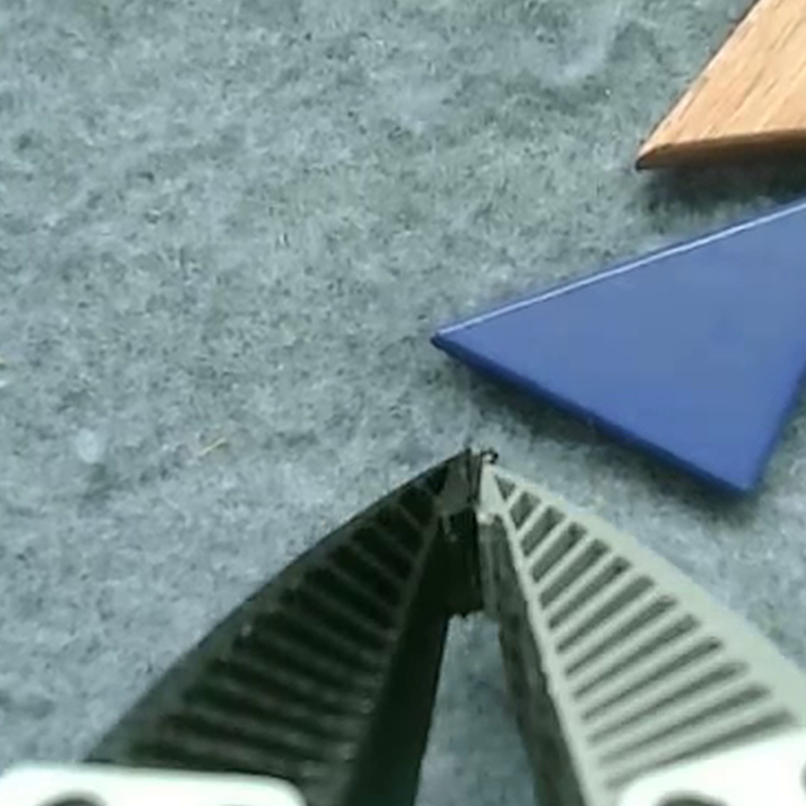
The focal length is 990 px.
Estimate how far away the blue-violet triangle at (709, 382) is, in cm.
12.9
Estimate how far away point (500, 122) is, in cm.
14.4
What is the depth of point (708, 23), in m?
0.142
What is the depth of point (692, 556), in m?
0.133
